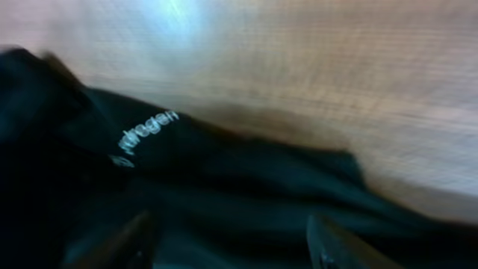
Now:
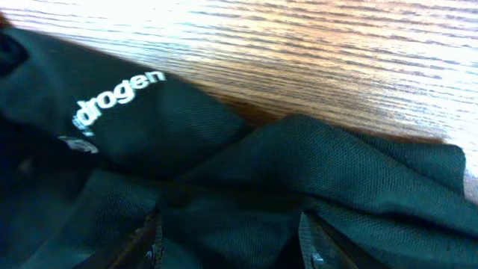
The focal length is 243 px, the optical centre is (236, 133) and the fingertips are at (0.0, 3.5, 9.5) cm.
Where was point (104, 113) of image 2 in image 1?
[141, 140]
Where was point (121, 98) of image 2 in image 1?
[152, 130]
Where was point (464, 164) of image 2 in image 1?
[360, 162]
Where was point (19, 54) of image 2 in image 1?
[85, 103]
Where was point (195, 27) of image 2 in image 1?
[196, 84]
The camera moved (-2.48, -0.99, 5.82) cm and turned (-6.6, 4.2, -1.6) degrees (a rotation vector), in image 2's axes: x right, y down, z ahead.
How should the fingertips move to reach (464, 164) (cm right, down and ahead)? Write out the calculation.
Same point in image 1: (360, 162)
Lens distortion: small
Corrected for the turn = (360, 162) rotated by (6.6, -4.2, 1.6) degrees = (337, 136)
Shift in x = 337 − 464 = -127 px
Pixels from centre = 337 − 236 = 101 px
Depth = (focal length × move right − pixels from centre × move ahead) / shift = (243 × (-2.48) − 101 × 5.82) / (-127) = (-602.64 − 587.82) / (-127) = -1190.46 / (-127) = 9.4 cm
Right of the camera = (x − centre x) × depth / focal length = (464 − 236) × 9.4 / 243 = 8.8 cm
Down from the camera = (y − centre y) × depth / focal length = (164 − 133) × 9.4 / 243 = 1.2 cm
Offset = (right, down, depth) − fingertips = (8.8, 1.2, 9.4) − (0.0, 3.5, 9.5) = (8.8, -2.3, -0.1) cm
Is that point where the fingertips would close? no
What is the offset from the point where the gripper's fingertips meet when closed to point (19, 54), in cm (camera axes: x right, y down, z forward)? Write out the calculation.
Same point in image 1: (85, 103)
Lens distortion: small
Corrected for the turn = (85, 103) rotated by (6.6, -4.2, 1.6) degrees = (57, 67)
Shift in x = 57 − 19 = 38 px
Pixels from centre = 57 − 236 = -179 px
Depth = (focal length × move right − pixels from centre × move ahead) / shift = (243 × (-2.48) − (-179) × 5.82) / 38 = (-602.64 − (-1041.78)) / 38 = 439.14 / 38 = 11.6 cm
Right of the camera = (x − centre x) × depth / focal length = (19 − 236) × 11.6 / 243 = -10.4 cm
Down from the camera = (y − centre y) × depth / focal length = (54 − 133) × 11.6 / 243 = -3.8 cm
Offset = (right, down, depth) − fingertips = (-10.4, -3.8, 11.6) − (0.0, 3.5, 9.5) = (-10.4, -7.3, 2.1) cm
Is that point where the fingertips would close? no
